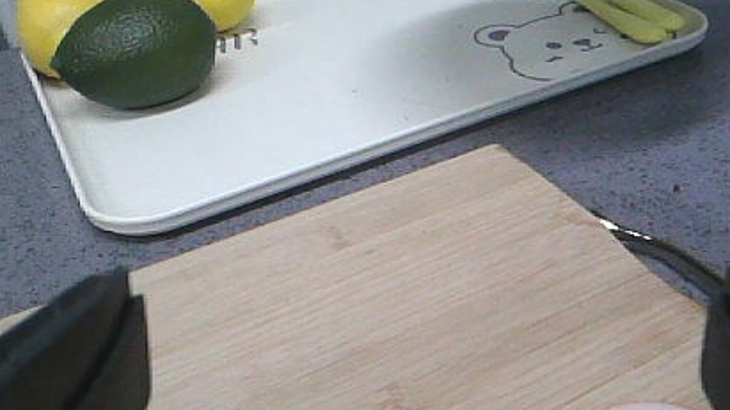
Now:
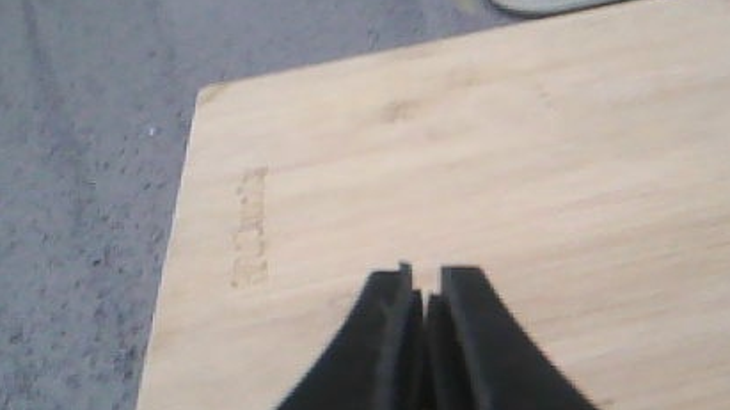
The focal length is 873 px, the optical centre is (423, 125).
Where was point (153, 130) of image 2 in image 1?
out of view
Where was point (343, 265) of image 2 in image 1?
out of view
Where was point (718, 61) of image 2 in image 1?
[314, 339]
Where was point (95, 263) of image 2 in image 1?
out of view
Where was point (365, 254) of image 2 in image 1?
out of view
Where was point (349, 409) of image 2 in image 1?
on the gripper
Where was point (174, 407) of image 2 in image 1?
out of view
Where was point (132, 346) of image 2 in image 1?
out of view
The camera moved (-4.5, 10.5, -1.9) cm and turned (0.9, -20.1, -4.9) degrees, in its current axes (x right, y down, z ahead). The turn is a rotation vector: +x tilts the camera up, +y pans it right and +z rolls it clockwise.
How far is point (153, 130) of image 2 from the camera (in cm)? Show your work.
Same point in image 1: out of view, so can't triangulate
Depth by eye: about 38.3 cm
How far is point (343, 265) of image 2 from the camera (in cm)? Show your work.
Same point in image 1: out of view, so can't triangulate
Depth by eye: about 24.2 cm
